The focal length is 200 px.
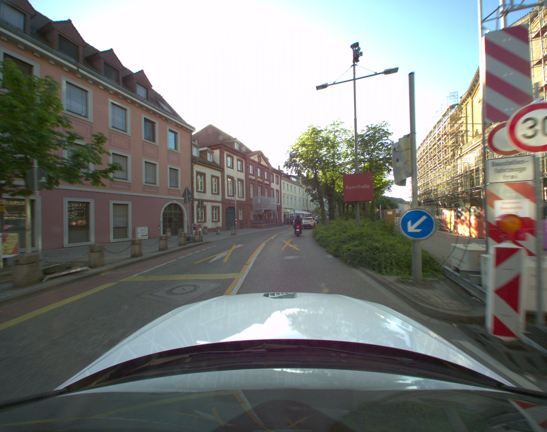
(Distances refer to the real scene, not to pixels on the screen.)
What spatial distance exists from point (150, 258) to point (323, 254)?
6.91 metres

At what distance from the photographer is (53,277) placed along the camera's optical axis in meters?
5.32

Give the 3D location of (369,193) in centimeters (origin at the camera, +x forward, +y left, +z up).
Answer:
(1036, -466, 109)

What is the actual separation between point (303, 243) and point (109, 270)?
8.48 metres

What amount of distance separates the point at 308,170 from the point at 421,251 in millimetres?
13130

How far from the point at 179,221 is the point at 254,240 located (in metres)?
10.4

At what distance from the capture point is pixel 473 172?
24.0 meters

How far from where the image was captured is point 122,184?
50.0ft

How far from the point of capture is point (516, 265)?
2362 millimetres

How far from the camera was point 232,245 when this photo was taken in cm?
1174

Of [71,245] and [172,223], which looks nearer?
[71,245]

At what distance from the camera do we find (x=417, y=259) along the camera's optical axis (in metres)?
5.44

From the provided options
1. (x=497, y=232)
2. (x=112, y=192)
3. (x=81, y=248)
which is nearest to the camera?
(x=497, y=232)

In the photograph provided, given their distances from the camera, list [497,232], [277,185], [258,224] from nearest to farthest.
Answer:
[497,232], [258,224], [277,185]

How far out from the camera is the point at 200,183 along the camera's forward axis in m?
23.1

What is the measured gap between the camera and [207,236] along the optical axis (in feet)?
60.6

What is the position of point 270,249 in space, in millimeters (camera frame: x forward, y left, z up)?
(9689, 337, -1608)

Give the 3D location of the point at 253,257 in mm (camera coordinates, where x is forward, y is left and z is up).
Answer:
(7651, 880, -1587)

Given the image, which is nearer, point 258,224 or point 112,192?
point 112,192

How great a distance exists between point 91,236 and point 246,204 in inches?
769

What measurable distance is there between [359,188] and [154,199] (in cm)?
1652

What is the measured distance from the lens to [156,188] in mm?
17879

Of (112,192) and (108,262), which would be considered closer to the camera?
(108,262)
